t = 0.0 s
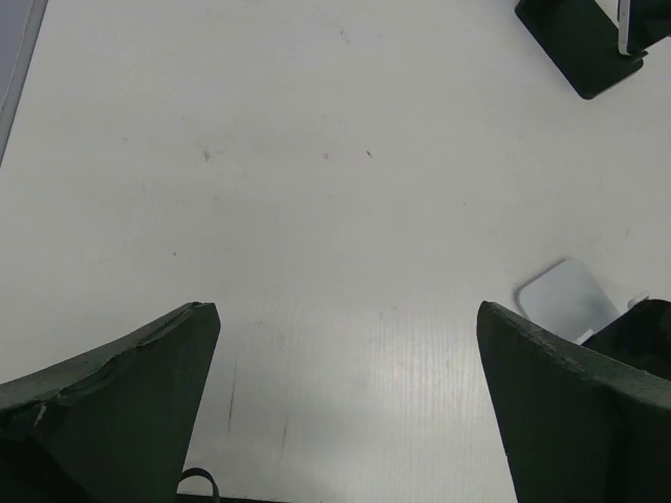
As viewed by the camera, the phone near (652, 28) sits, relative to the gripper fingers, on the right.
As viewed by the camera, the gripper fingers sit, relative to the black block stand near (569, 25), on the left.
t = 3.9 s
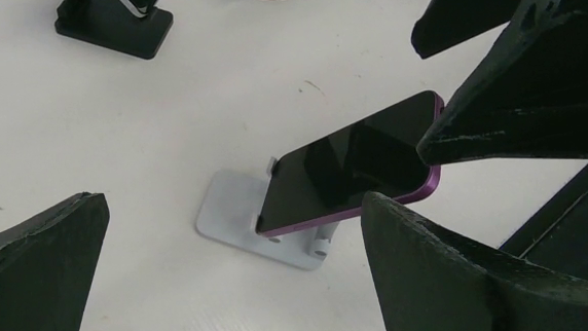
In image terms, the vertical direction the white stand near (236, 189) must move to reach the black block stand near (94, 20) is up.
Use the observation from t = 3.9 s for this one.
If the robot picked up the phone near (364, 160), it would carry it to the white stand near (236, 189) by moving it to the left in the frame.
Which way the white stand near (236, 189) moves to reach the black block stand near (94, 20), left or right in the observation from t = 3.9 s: left.
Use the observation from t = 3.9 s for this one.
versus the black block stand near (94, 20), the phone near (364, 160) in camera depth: closer
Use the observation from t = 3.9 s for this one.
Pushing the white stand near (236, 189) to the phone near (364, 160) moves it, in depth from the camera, closer
